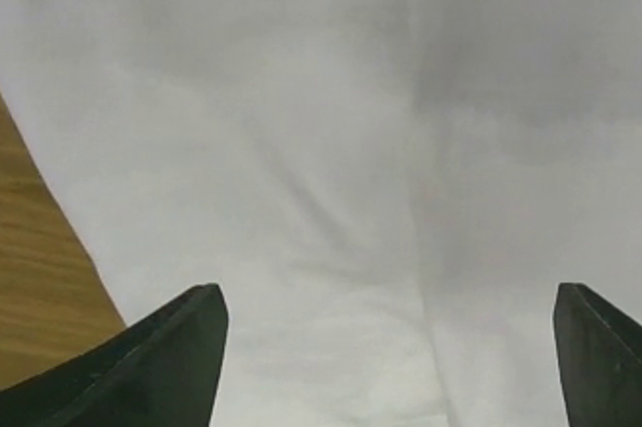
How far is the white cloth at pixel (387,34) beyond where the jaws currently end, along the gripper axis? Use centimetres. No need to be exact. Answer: 7 centimetres
